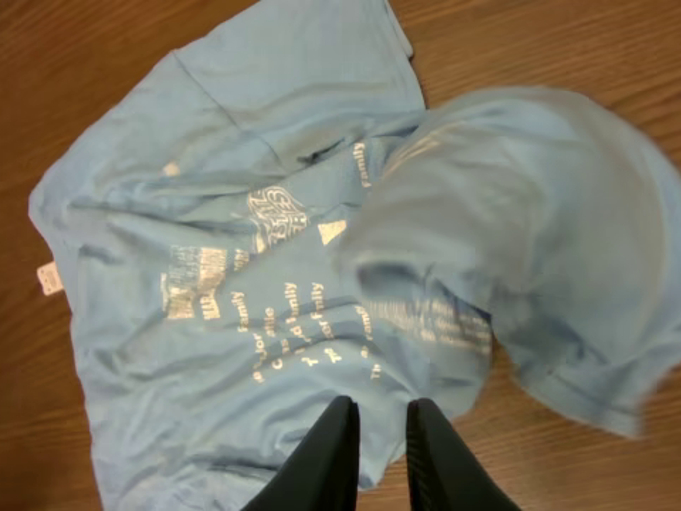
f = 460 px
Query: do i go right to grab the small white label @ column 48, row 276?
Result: no
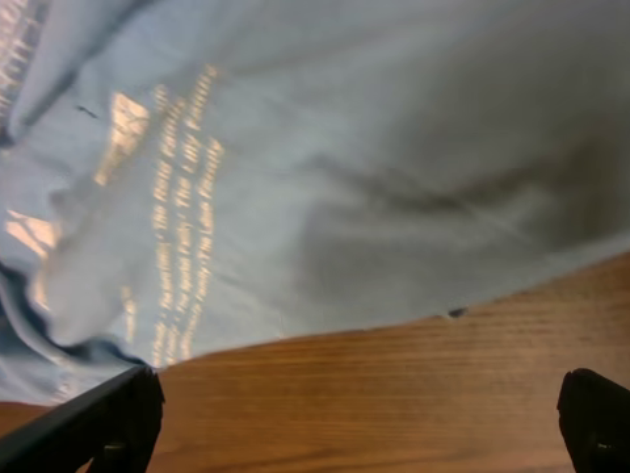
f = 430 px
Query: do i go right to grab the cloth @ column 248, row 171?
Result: no
